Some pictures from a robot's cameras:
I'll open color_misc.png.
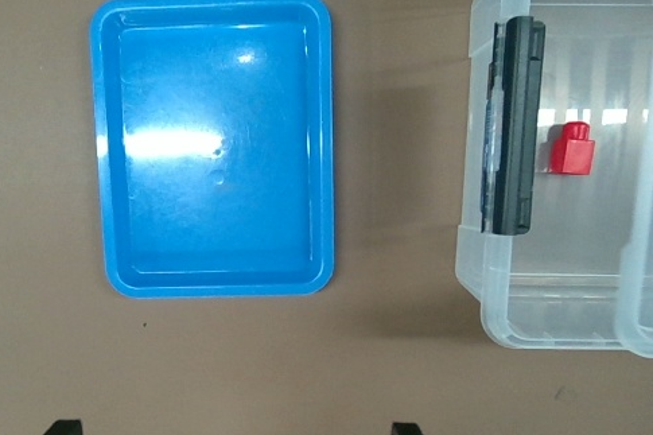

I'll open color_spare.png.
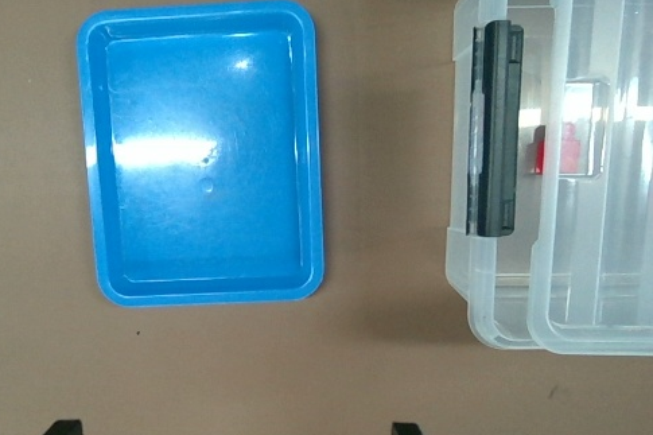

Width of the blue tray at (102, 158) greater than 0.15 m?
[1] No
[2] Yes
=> [2]
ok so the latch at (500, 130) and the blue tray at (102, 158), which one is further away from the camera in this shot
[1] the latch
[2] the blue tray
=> [2]
